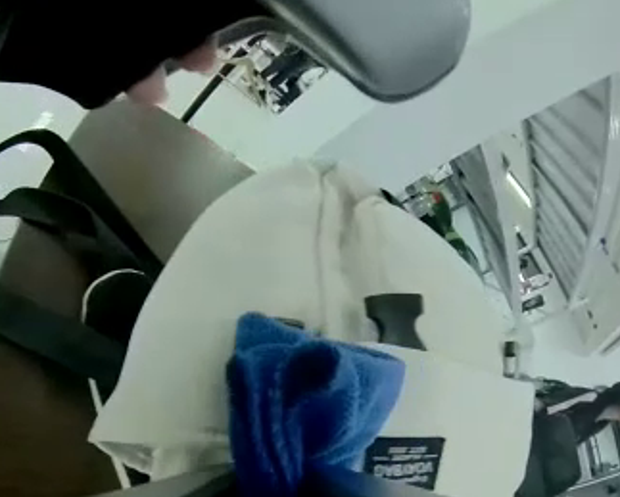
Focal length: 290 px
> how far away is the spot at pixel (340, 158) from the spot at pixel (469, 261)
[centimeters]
123.4
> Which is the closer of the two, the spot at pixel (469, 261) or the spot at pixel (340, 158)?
spot at pixel (340, 158)
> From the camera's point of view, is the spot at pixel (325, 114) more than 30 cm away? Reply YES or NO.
YES
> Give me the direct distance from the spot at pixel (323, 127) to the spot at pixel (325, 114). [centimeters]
4.1
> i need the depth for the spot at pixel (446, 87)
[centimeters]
48.4
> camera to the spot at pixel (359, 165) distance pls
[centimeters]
59.9
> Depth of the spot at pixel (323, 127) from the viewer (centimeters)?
57.1
